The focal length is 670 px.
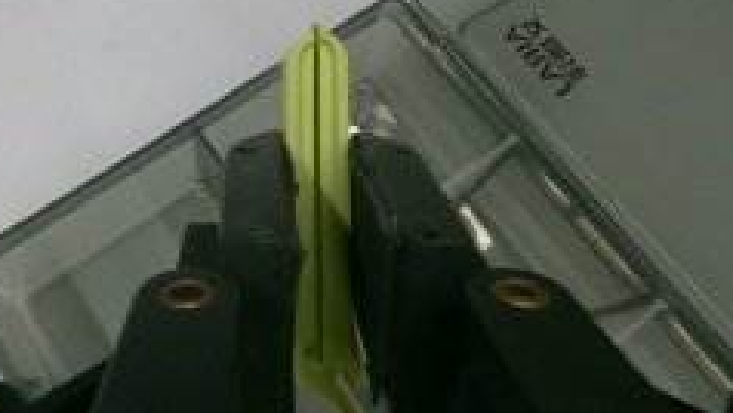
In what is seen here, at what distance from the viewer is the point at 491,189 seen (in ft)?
0.669

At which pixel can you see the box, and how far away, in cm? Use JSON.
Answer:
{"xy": [75, 278], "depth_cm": 17.9}

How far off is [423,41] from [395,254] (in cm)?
11.6

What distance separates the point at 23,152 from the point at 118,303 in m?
0.056

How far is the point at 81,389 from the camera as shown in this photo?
0.064 metres

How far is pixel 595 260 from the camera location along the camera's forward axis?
0.182 m

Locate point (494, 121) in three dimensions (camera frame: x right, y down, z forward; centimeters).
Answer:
(3.1, -2.1, 17.3)

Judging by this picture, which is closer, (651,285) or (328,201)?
(328,201)

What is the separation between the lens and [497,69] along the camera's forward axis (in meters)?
0.199

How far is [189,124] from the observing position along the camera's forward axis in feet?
0.514

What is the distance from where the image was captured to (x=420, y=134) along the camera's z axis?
20.7cm

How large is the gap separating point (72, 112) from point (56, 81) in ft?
0.041

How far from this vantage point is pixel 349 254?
0.092 m

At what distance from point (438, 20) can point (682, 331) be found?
0.326 ft

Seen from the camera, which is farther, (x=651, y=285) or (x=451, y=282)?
(x=651, y=285)

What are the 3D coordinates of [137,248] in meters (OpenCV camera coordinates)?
(-0.065, 0.012, 0.184)

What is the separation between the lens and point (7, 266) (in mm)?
150

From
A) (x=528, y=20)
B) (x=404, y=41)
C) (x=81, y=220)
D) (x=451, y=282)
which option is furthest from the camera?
(x=528, y=20)
